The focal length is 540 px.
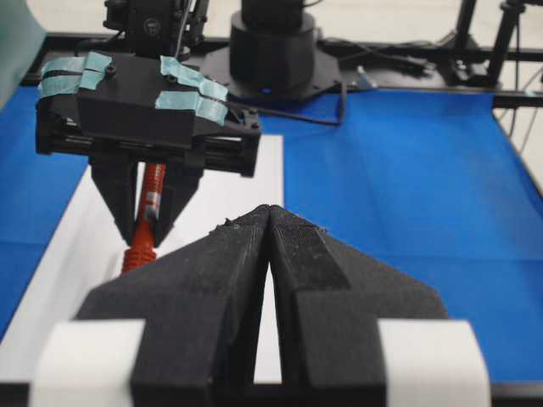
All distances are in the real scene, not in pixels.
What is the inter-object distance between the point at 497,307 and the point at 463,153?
0.244m

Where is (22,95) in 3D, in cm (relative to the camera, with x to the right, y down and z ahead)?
(-31.9, -14.0, 71.8)

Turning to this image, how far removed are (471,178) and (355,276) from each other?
57.2cm

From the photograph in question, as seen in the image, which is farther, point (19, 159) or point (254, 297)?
point (19, 159)

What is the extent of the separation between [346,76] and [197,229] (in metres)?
0.404

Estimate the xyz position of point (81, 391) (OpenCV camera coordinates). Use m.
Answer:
(-0.017, 0.018, 0.050)

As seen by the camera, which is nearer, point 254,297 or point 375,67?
point 254,297

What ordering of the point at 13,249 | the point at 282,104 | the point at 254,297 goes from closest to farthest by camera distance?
the point at 254,297
the point at 13,249
the point at 282,104

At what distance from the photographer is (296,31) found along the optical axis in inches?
27.56

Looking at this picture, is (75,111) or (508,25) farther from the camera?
(508,25)

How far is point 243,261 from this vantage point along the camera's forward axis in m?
0.081

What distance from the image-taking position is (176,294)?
61 millimetres

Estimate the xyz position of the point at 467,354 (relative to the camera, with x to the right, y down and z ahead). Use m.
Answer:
(0.020, 0.015, 0.053)

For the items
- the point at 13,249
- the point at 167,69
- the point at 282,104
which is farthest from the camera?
the point at 282,104

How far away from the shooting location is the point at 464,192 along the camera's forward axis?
574mm

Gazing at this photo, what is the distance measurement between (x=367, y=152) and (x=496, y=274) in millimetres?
215

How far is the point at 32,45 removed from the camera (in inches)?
31.86

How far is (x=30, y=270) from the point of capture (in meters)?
0.461

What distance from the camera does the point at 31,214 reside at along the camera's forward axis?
0.525 metres

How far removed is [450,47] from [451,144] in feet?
0.917

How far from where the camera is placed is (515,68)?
84.7cm

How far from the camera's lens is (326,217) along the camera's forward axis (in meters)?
0.532
